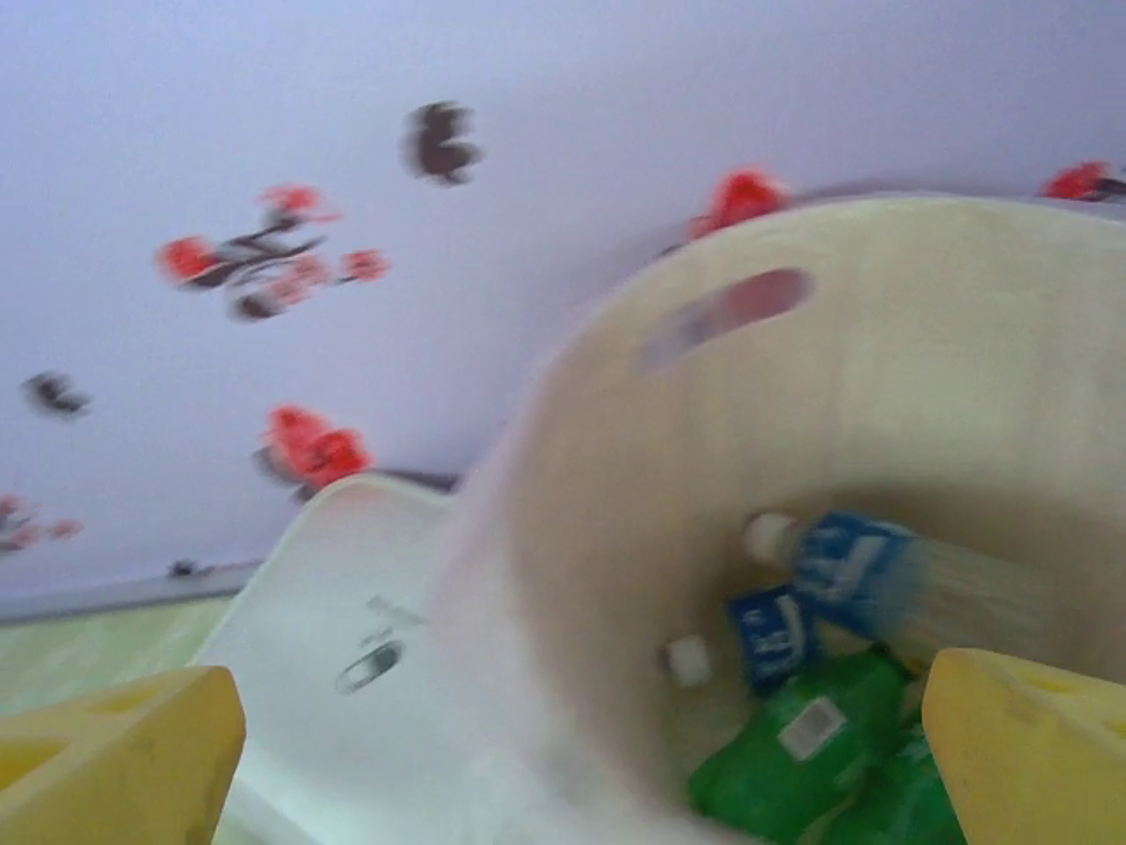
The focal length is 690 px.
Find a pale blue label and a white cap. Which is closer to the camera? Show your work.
Pale blue label: at (847, 555), depth ≈ 37.1 cm
White cap: at (764, 536), depth ≈ 42.3 cm
Depths: 37.1 < 42.3
Closer: pale blue label
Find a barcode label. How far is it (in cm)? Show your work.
Position in the image: (818, 722)
Opposite edges: (789, 752), (835, 706)
Size in the image = sqrt((835 - 789)^2 + (752 - 706)^2) = 65 px
Physical size ≈ 3.5 cm
Distance from the camera = focal length * physical size / size in the image = 690 * 3.5 / 65 = 37.2 cm
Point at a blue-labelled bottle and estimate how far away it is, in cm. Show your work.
Position in the image: (917, 594)
Opposite edges: (885, 643), (919, 537)
Size in the image = sqrt((919 - 885)^2 + (643 - 537)^2) = 111 px
Physical size ≈ 5.9 cm
Distance from the camera = focal length * physical size / size in the image = 690 * 5.9 / 111 = 36.7 cm
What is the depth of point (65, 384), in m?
0.450
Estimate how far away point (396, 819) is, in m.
0.364
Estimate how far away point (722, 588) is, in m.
0.447
